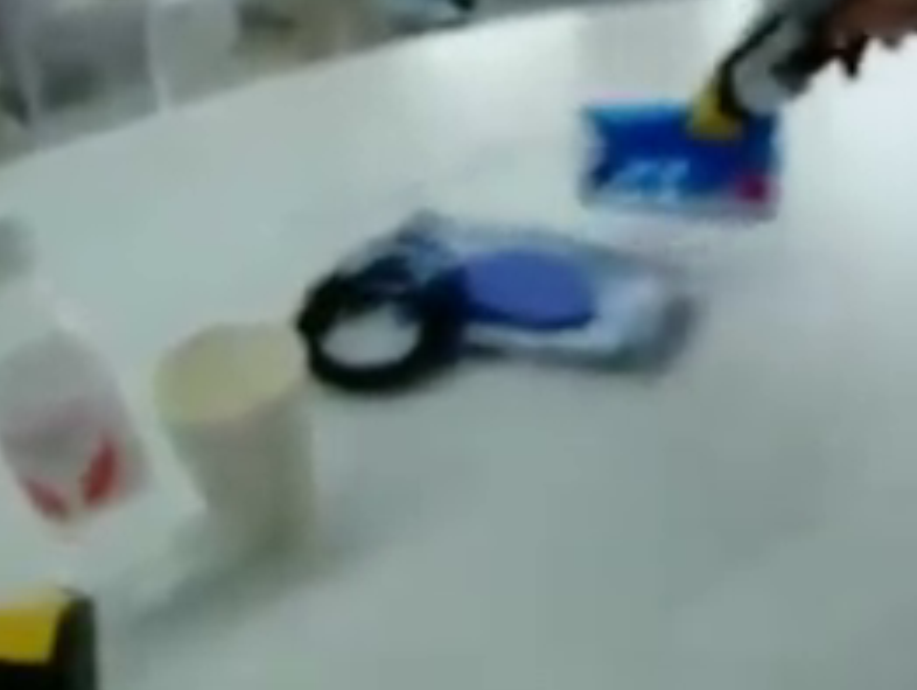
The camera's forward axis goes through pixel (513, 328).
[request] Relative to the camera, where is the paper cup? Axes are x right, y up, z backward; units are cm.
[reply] [-12.0, -3.7, -29.0]
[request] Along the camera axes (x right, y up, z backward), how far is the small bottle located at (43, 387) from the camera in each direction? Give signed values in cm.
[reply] [-16.5, -3.1, -21.9]
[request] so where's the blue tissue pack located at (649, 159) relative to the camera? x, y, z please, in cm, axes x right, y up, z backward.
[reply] [8.5, 9.1, -47.9]
